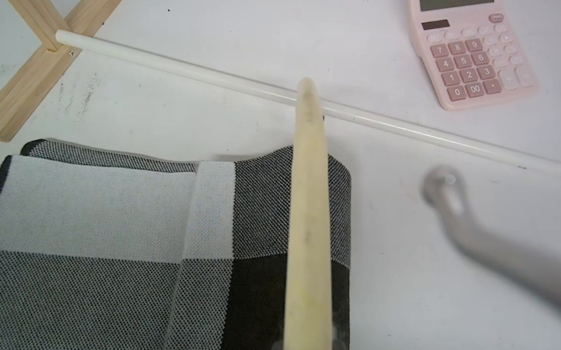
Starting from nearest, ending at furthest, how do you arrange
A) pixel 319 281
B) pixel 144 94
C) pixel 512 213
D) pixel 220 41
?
pixel 319 281 < pixel 512 213 < pixel 144 94 < pixel 220 41

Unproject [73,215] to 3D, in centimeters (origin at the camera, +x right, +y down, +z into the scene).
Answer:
(-17.0, 3.2, 27.8)

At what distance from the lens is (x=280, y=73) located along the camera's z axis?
1.149 feet

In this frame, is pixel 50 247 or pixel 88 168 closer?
pixel 50 247

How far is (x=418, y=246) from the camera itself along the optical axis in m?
0.260

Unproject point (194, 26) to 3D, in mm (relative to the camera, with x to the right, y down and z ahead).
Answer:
(-99, -165, 384)

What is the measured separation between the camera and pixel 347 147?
0.307 meters

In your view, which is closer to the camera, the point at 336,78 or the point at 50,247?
the point at 50,247

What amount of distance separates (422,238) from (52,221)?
1.028 ft

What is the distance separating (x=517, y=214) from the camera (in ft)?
0.889

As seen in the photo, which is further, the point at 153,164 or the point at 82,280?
the point at 153,164

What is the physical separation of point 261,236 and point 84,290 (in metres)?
0.137

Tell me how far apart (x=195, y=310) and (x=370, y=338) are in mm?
134

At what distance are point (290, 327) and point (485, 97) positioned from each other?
1.116ft

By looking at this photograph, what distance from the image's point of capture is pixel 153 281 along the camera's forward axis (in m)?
0.252

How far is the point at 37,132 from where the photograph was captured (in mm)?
325

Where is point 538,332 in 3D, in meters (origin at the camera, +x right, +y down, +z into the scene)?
(0.206, 0.117, 0.228)

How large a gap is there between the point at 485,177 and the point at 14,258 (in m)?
0.412

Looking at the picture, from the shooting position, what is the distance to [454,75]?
321 millimetres

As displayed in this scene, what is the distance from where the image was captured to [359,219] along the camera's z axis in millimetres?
273

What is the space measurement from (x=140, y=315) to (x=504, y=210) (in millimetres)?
322

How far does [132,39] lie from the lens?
37.6 cm

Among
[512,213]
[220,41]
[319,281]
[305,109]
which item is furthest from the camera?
[220,41]
